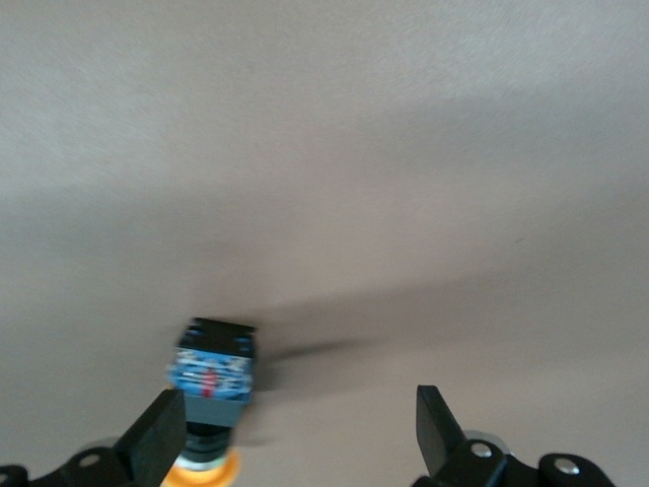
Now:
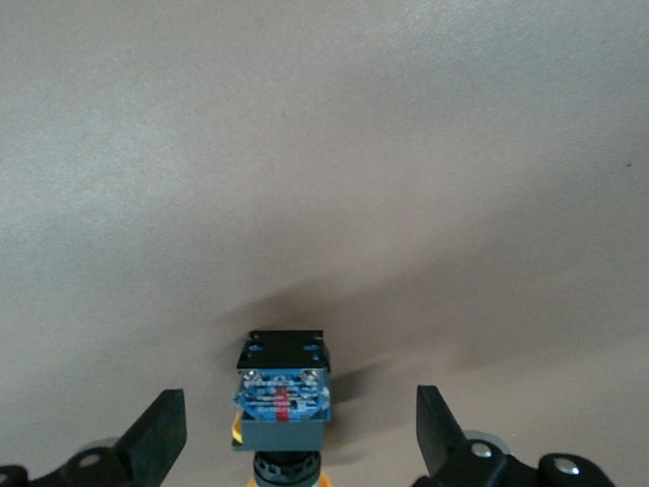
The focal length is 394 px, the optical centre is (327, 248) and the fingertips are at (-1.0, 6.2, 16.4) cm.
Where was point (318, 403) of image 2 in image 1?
[241, 387]
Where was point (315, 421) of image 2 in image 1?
[235, 402]
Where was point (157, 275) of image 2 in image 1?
[119, 255]
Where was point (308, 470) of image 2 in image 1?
[221, 442]
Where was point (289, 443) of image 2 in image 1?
[208, 418]
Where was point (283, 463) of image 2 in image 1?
[200, 433]
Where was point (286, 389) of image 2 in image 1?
[215, 371]
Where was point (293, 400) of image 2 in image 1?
[219, 381]
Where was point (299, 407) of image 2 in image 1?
[223, 387]
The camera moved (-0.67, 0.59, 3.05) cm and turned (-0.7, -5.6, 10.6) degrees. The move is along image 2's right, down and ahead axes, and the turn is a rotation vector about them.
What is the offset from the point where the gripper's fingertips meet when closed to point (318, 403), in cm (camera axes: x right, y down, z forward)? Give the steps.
Match in image 1: (241, 387)
Lens distortion: small
Corrected for the turn = (241, 387) rotated by (0.7, 5.6, -10.6) degrees = (307, 390)
Shift in y = 390 - 403 = -13 px
Pixels from centre = 390 - 248 = 142 px
Depth = (focal length * move down - pixels from centre * move ahead) / shift = (394 * 0.59 - 142 * 3.05) / (-13) = (232.46 - 433.1) / (-13) = -200.64 / (-13) = 15.4 cm
Right of the camera = (x - centre x) * depth / focal length = (318 - 327) * 15.4 / 394 = -0.4 cm
Down from the camera = (y - centre y) * depth / focal length = (403 - 248) * 15.4 / 394 = 6.1 cm
Offset = (right, down, depth) - fingertips = (-0.4, 6.1, 15.4) - (-1.0, 6.2, 16.4) = (0.6, -0.1, -1.0) cm
Between the fingers? yes
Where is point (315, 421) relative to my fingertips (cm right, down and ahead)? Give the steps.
Match in image 1: (235, 402)
Lens distortion: small
Corrected for the turn = (235, 402) rotated by (0.7, 5.6, -10.6) degrees = (304, 405)
Shift in y = 405 - 421 = -16 px
Pixels from centre = 405 - 248 = 157 px
Depth = (focal length * move down - pixels from centre * move ahead) / shift = (394 * 0.59 - 157 * 3.05) / (-16) = (232.46 - 478.85) / (-16) = -246.39 / (-16) = 15.4 cm
Right of the camera = (x - centre x) * depth / focal length = (315 - 327) * 15.4 / 394 = -0.5 cm
Down from the camera = (y - centre y) * depth / focal length = (421 - 248) * 15.4 / 394 = 6.8 cm
Offset = (right, down, depth) - fingertips = (-0.5, 6.8, 15.4) - (-1.0, 6.2, 16.4) = (0.5, 0.6, -1.0) cm
Between the fingers? yes
